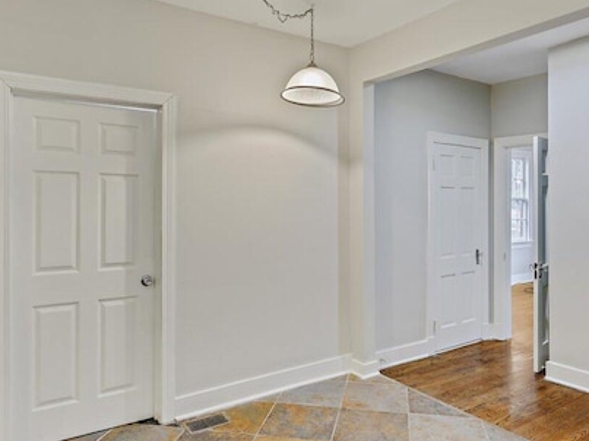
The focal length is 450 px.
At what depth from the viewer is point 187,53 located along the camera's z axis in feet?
9.76

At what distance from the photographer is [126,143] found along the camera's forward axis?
2839 millimetres

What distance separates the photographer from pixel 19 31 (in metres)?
2.45

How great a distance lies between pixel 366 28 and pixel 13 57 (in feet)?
7.47

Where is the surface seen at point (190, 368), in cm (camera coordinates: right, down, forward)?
(-69, 99, 302)

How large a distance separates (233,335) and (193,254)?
0.65 meters

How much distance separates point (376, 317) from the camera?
12.9 ft

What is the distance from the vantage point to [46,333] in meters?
2.65

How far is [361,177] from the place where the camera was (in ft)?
12.0

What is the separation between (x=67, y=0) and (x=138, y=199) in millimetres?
1205

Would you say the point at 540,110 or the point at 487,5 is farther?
the point at 540,110

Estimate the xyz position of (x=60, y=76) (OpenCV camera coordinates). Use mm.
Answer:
(-1326, -818, 2559)

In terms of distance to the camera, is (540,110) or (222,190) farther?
(540,110)

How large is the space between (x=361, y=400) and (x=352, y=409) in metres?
0.16

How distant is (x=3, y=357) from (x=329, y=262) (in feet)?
7.38

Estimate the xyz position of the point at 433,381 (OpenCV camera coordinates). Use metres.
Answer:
(1.13, 1.31, 3.65)

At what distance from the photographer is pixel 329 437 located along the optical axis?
2.75m

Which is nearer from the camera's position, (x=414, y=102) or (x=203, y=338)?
(x=203, y=338)

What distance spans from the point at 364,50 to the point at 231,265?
2.00 m

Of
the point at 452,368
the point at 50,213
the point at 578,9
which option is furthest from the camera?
the point at 452,368

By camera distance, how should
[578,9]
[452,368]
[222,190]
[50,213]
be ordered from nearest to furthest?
[578,9], [50,213], [222,190], [452,368]

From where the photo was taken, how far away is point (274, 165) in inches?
132

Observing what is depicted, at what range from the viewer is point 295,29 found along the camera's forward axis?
332 centimetres
